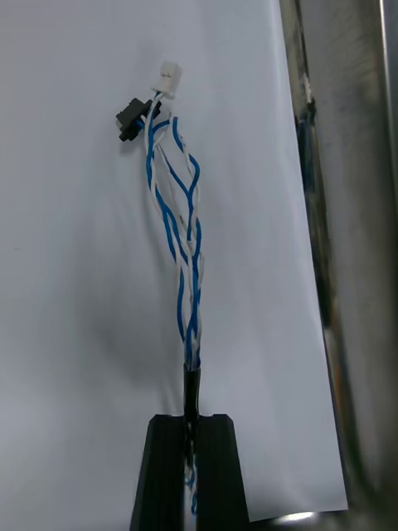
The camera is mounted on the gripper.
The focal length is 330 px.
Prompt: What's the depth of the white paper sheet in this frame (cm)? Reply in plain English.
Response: Roughly 11.6 centimetres from the viewpoint.

